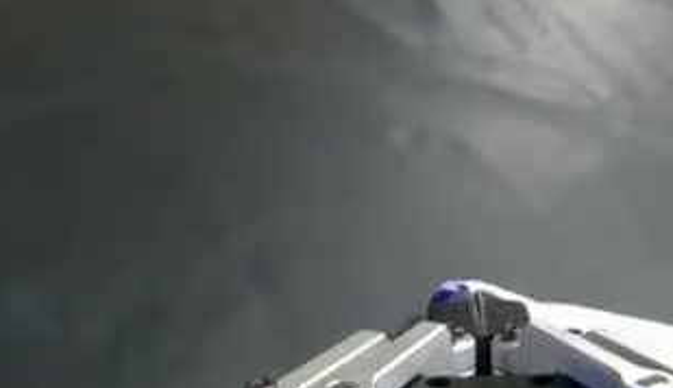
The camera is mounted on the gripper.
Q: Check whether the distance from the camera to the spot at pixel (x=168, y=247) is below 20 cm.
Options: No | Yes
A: No
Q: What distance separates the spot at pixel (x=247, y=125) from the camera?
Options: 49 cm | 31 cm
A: 31 cm
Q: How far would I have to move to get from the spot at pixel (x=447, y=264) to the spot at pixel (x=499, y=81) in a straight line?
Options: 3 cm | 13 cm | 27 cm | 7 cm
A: 13 cm
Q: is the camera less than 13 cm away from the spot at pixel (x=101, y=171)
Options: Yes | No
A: No
